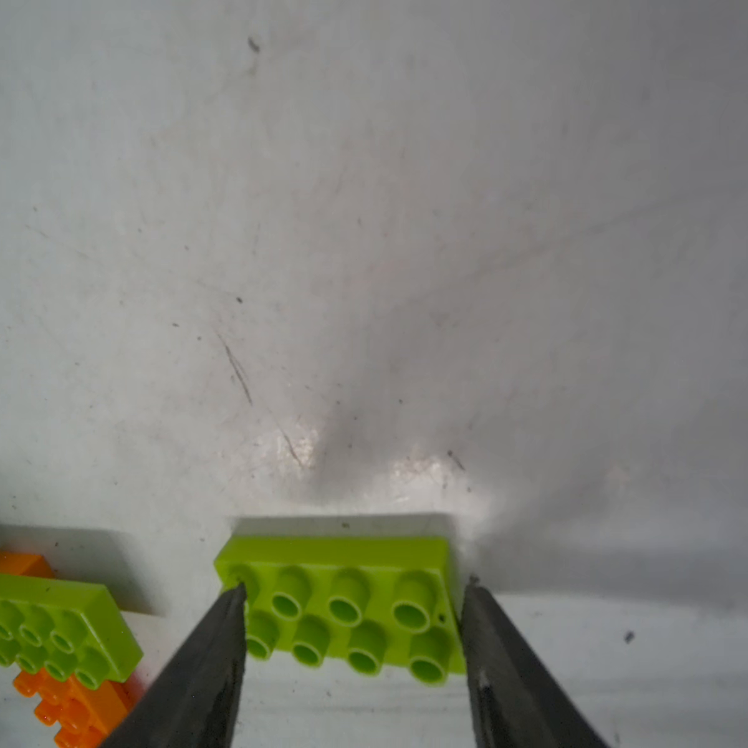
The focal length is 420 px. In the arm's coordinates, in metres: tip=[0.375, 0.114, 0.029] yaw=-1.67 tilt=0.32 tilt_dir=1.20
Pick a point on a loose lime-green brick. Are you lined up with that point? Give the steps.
Loose lime-green brick: at (355, 556)
Spot straight below the gripper: (363, 606)
Gap right in the picture ≈ -0.004 m
Gap up in the picture ≈ 0.008 m
Picture right, in the arm's axes = (cos(yaw), sin(yaw)) = (cos(-1.67), sin(-1.67)) = (-0.099, -0.995)
Picture up, in the arm's axes = (-sin(yaw), cos(yaw)) = (0.995, -0.099)
Move = gap right · picture right + gap up · picture up = -0.004 · (-0.099, -0.995) + 0.008 · (0.995, -0.099) = (0.008, 0.003) m
Goal = tip + move = (0.375, 0.114) + (0.008, 0.003) = (0.383, 0.117) m
Distance to move = √(0.008² + 0.003²) = 0.009 m
Lined up (within 0.02 m)? 0.009 < 0.02, so yes
